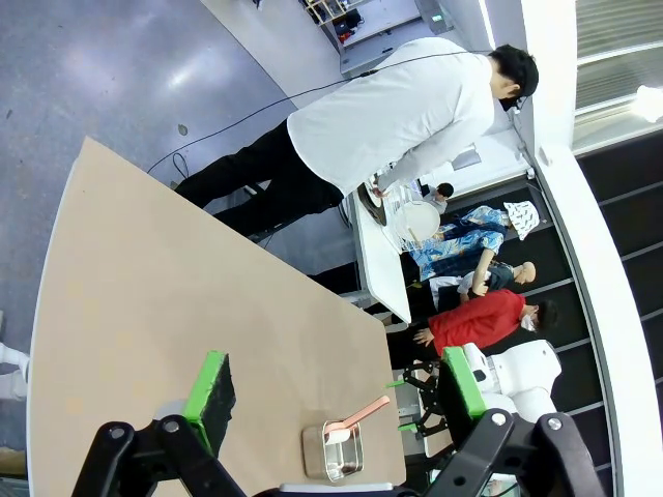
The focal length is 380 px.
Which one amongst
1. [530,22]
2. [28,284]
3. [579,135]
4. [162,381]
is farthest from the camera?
[579,135]

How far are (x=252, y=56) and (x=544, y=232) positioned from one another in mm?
3938

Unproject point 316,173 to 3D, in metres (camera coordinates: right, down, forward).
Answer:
(-0.044, -0.254, 1.161)

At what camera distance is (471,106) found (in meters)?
1.009

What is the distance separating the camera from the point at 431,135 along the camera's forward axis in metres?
1.093

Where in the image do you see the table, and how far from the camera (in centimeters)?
[136,312], 43.5 centimeters

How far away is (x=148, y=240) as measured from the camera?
489mm

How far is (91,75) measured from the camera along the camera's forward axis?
1.259 m

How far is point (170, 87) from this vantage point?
1.752 metres

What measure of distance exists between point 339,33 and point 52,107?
190.46 inches

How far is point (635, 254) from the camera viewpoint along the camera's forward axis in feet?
11.031

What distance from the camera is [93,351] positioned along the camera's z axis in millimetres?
360

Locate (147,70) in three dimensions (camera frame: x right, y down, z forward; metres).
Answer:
(-0.930, -0.934, 1.602)

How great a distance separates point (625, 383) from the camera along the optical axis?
9.828ft

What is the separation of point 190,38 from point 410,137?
179.3 cm

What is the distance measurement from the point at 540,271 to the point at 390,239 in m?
3.309

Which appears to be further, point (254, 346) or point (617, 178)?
point (617, 178)
